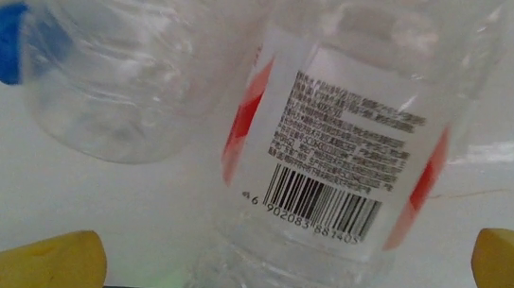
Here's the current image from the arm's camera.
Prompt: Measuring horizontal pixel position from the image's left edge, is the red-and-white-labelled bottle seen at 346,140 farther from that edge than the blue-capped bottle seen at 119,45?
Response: yes

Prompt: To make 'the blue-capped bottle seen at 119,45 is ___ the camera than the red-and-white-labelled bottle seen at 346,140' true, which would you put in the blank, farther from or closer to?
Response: farther from

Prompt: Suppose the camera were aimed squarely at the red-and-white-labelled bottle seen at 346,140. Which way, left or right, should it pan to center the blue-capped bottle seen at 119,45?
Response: left

